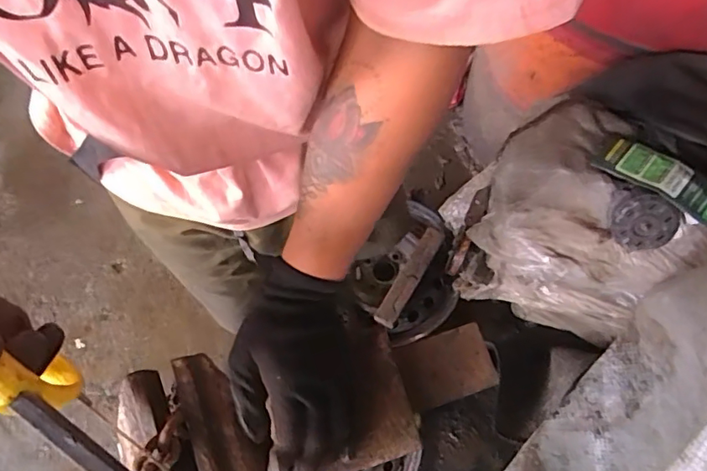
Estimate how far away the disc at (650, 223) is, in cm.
85.3
